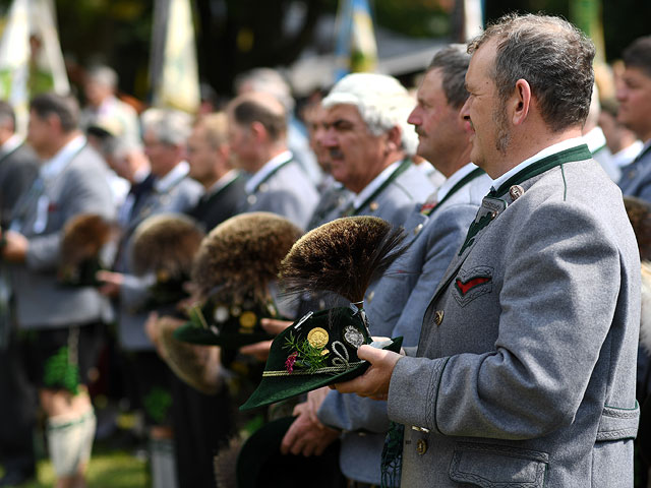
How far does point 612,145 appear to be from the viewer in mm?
13102

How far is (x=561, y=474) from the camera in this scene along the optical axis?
4.04 meters

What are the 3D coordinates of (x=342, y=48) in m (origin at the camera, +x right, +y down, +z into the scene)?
(0.15, -1.75, 15.89)

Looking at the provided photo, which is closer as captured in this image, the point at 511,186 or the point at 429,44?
the point at 511,186

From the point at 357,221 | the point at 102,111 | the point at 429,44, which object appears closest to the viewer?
the point at 357,221

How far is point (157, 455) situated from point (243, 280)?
4.63 m

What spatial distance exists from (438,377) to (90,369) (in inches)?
321

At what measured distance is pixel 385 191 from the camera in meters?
7.02

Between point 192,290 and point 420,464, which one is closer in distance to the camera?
point 420,464

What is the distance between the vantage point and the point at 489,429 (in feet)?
13.1

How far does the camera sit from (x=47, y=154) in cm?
1283

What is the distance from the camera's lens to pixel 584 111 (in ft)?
14.2

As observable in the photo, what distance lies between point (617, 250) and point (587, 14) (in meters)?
9.15

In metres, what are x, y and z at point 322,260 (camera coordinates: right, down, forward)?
(-0.01, 0.05, 4.77)

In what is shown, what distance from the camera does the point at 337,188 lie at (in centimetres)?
841

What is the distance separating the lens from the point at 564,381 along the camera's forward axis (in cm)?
384

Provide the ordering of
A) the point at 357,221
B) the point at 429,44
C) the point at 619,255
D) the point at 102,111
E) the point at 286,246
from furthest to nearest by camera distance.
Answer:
the point at 429,44 > the point at 102,111 > the point at 286,246 > the point at 357,221 > the point at 619,255

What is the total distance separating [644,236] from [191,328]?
77.6 inches

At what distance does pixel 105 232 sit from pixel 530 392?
23.8 feet

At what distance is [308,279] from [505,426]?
1.03 meters

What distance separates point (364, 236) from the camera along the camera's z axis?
486 centimetres

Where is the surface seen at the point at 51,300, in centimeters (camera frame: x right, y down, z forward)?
(-184, 38, 1193)

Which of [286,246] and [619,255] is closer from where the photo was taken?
[619,255]
